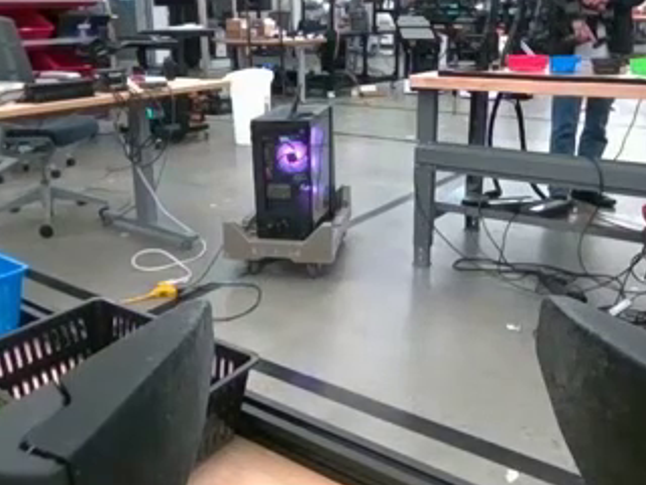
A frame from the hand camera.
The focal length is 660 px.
please estimate depth for the surface at (428, 324)
[1] 3.2 ft
[2] 6.9 ft
[2]

What distance separates the surface at (237, 316) from the camera?
[1] 7.1 ft
[2] 18.9 ft
[3] 11.6 ft
[4] 30.9 ft
[1]

The surface at (273, 3) and the surface at (535, 277): which of them is farther from the lens?
[1] the surface at (535, 277)
[2] the surface at (273, 3)
[2]

How far off is the surface at (144, 269) from whoever took this picture?
[1] 12.8 ft
[2] 8.3 ft
[2]

